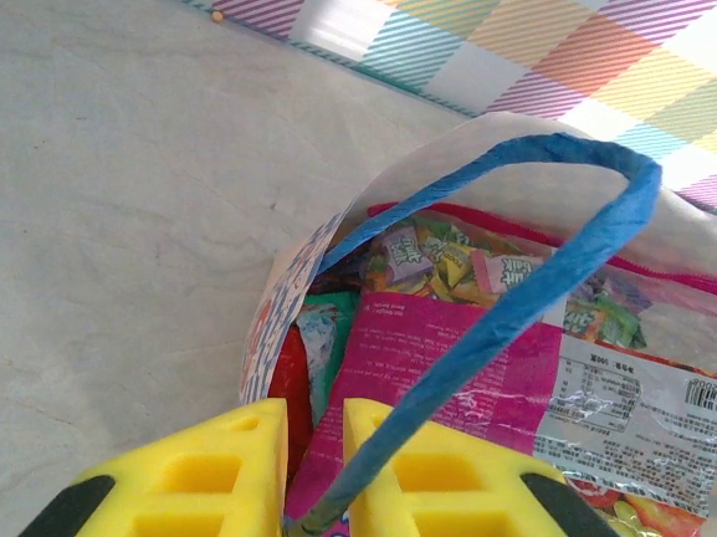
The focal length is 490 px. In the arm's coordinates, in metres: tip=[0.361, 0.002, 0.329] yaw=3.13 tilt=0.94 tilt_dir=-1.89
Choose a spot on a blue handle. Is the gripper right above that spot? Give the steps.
Blue handle: at (367, 461)
Where the gripper would land: (153, 449)
Error right in the picture ~ -0.005 m (measured parallel to the ground, though from here the point appears right of the landing spot)
Error up in the picture ~ -0.006 m
Picture right, in the arm's axes = (cos(yaw), sin(yaw)) = (cos(3.13), sin(3.13)) = (-1.000, 0.012)
Picture up, in the arm's axes = (-sin(yaw), cos(yaw)) = (-0.012, -1.000)
Move = error right * picture right + error up * picture up = -0.005 * (-1.000, 0.012) + (-0.006) * (-0.012, -1.000) = (0.005, 0.006) m
Goal = tip + move = (0.361, 0.002) + (0.005, 0.006) = (0.366, 0.008) m
Distance to move = sqrt(0.005**2 + 0.006**2) = 0.008 m
Lined up (within 0.02 m)? 0.008 < 0.02, so yes
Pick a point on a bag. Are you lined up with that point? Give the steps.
Bag: at (533, 194)
Where the gripper would land: (153, 449)
Error right in the picture ~ 0.160 m
Error up in the picture ~ 0.124 m
Picture right, in the arm's axes = (cos(yaw), sin(yaw)) = (cos(3.13), sin(3.13)) = (-1.000, 0.012)
Picture up, in the arm's axes = (-sin(yaw), cos(yaw)) = (-0.012, -1.000)
Move = error right * picture right + error up * picture up = 0.160 * (-1.000, 0.012) + 0.124 * (-0.012, -1.000) = (-0.161, -0.122) m
Goal = tip + move = (0.361, 0.002) + (-0.161, -0.122) = (0.200, -0.120) m
Distance to move = sqrt((-0.161)**2 + (-0.122)**2) = 0.202 m
Lined up (within 0.02 m)? 0.202 >= 0.02, so no
